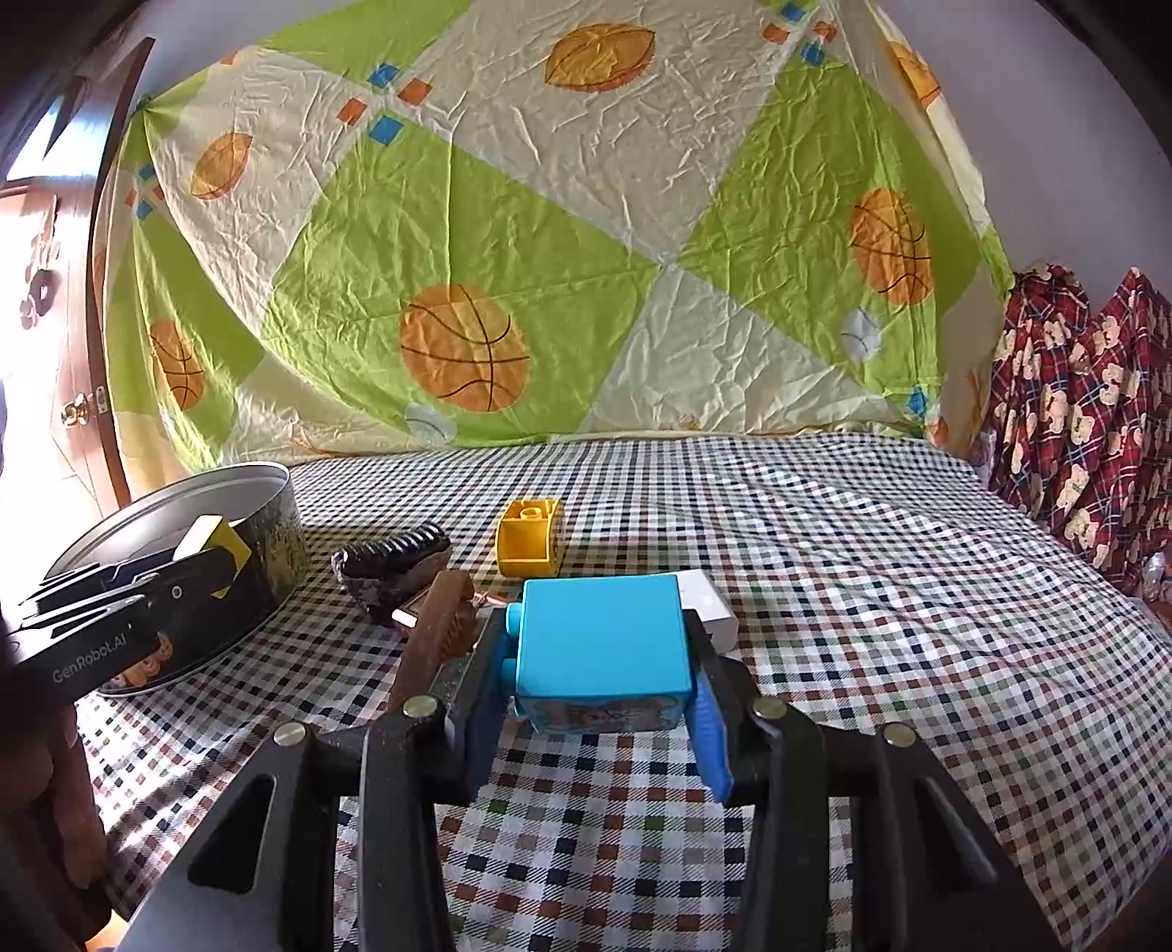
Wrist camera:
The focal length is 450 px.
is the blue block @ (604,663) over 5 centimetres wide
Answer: no
